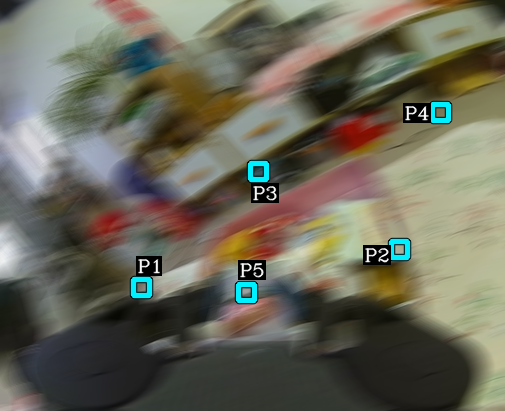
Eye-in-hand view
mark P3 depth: 1.065 metres
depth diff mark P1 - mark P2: 1.327 metres
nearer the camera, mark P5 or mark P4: Mark P5
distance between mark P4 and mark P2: 0.943 metres
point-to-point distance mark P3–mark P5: 0.974 metres
